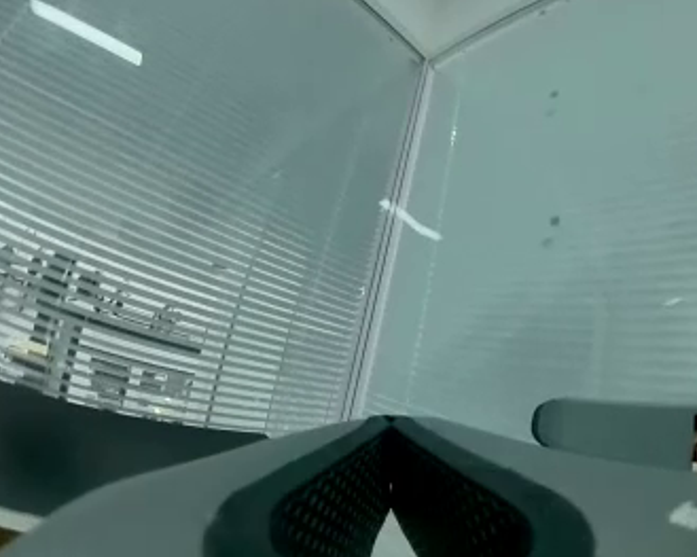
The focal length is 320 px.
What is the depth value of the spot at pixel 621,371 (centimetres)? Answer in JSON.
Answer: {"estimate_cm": 39.3}
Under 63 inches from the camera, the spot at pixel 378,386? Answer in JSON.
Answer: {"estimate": true}
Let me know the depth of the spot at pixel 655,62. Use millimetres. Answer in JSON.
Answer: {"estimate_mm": 419}
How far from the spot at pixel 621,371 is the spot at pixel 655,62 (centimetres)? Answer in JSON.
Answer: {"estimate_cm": 66.9}
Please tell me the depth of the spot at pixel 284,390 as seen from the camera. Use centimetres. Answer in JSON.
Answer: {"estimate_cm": 74.5}
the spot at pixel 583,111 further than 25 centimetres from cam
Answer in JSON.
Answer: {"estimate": true}
